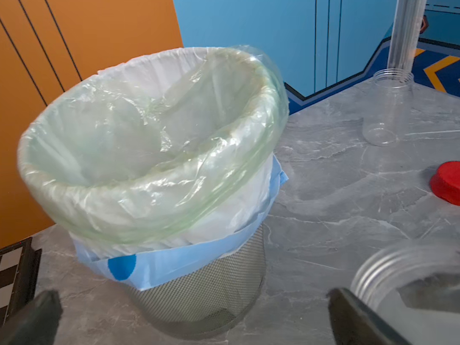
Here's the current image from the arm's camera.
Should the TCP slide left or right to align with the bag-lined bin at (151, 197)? Left.
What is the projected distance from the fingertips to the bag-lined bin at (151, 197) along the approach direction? 9.1 centimeters.
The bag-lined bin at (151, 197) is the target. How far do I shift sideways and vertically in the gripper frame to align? Left by 3.0 centimeters and down by 2.8 centimeters.
